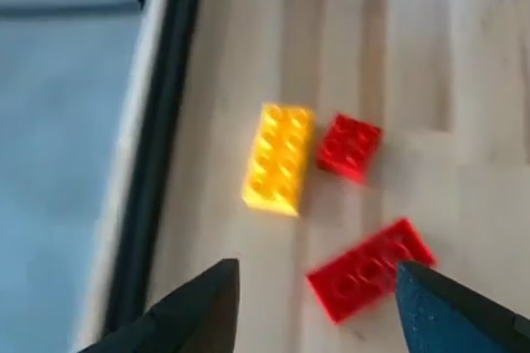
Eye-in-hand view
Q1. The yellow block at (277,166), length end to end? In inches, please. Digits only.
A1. 2.6

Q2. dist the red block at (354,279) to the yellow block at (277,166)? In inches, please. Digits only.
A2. 3.2

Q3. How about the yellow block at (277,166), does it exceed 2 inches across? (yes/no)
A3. no

